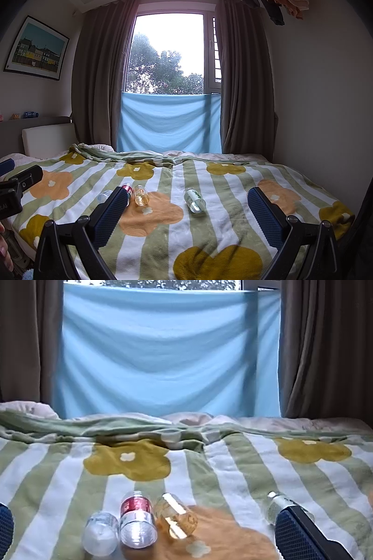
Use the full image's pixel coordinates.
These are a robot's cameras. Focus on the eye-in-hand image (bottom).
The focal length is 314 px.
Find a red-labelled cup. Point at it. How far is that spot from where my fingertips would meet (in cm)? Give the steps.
Where the fingertips would meet: at (144, 498), depth ~ 13.1 cm
Red-labelled cup: at (137, 525), depth ~ 51.2 cm
Forward = object depth - fingertip depth = 51.2 - 13.1 = 38.1 cm
Right of the fingertips ~ -1.2 cm
Down from the fingertips ~ 15.1 cm
Total distance = sqrt(forward**2 + right**2 + down**2) = sqrt(38.1**2 + (-1.2)**2 + 15.1**2) = 41.0 cm
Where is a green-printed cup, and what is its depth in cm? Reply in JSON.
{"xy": [278, 500], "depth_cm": 54.8}
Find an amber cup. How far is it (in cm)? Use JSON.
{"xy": [175, 523], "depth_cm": 58.6}
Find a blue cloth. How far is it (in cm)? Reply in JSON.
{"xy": [166, 349], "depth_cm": 139.5}
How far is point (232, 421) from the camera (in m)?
1.14
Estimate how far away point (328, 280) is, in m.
1.14
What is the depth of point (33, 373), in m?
1.21
